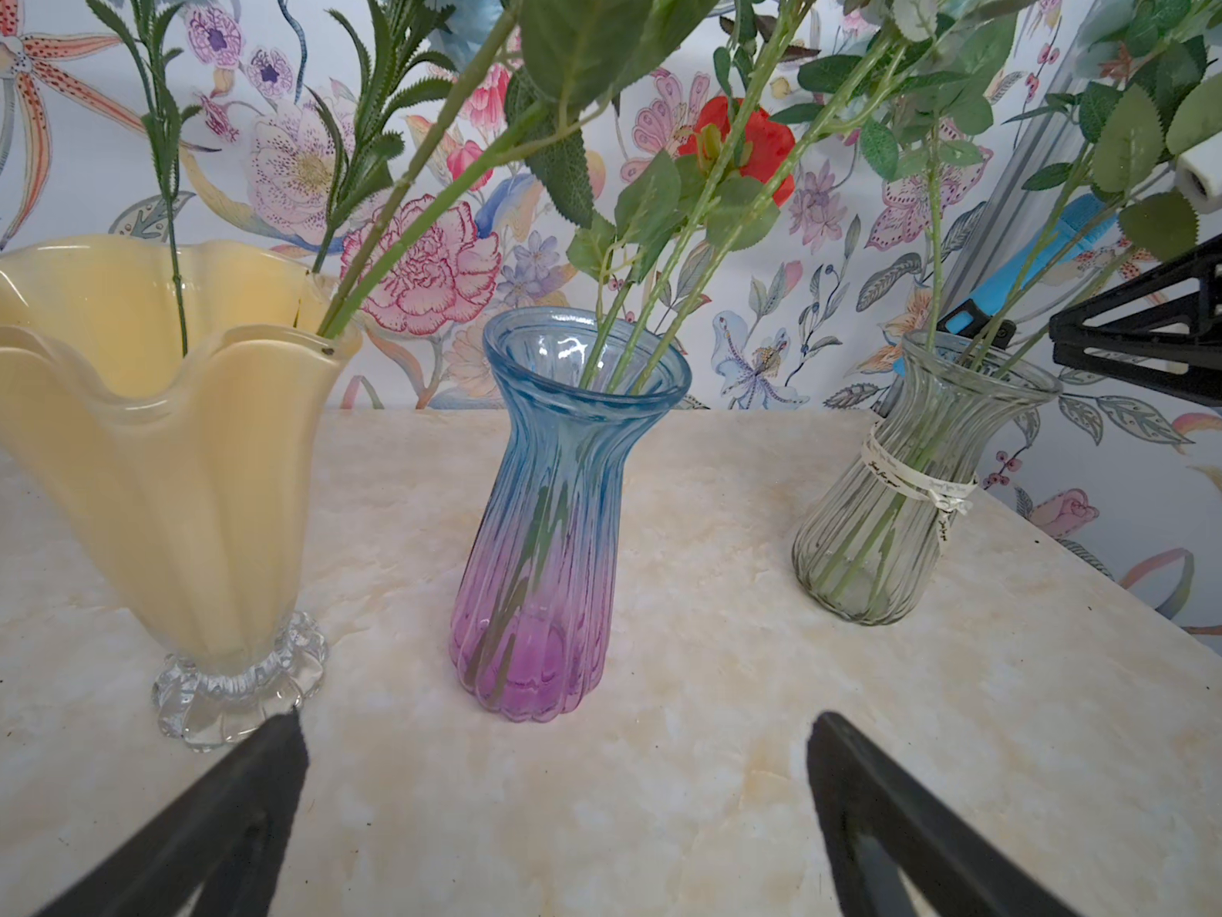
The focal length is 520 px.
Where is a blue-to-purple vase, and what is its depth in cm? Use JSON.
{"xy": [543, 514], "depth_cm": 25.9}
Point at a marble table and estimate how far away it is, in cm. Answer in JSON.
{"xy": [705, 802], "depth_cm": 30.3}
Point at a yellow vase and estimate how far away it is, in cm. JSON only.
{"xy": [146, 447], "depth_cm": 16.8}
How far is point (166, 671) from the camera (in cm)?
30.6
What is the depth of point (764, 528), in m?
0.53
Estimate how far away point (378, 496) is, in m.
0.47
